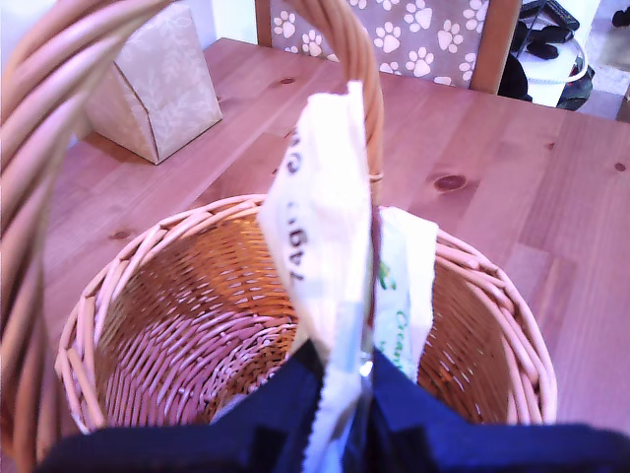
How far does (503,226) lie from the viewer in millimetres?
375

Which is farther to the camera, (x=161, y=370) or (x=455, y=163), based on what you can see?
(x=455, y=163)

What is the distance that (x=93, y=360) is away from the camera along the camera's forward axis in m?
0.191

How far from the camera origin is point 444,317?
0.764ft

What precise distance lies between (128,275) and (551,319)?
278 millimetres

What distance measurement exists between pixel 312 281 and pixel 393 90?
46.6cm

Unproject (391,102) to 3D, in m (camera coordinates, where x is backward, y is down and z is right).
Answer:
(-0.506, -0.158, 0.079)

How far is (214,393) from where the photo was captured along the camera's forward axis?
293 millimetres

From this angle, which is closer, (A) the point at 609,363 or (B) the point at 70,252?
(A) the point at 609,363

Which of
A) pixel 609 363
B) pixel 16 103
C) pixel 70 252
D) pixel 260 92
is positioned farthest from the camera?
pixel 260 92

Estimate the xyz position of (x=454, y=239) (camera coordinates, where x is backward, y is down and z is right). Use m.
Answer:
(-0.221, -0.001, 0.066)

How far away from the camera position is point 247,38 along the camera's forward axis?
2.043 feet

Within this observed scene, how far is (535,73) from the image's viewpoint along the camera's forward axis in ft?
4.015

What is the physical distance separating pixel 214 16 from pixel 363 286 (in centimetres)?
62.6

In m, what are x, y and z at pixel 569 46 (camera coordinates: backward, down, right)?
(-1.300, -0.567, 0.721)

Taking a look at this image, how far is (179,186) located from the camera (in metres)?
0.438

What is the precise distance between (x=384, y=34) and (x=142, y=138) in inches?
11.82

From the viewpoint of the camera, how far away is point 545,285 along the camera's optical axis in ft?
1.101

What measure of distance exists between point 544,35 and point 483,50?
1.038 m

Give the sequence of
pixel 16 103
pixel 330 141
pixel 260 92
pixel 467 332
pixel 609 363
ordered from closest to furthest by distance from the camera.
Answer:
pixel 16 103 → pixel 330 141 → pixel 467 332 → pixel 609 363 → pixel 260 92

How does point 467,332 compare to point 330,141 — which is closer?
point 330,141

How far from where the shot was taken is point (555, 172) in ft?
1.353
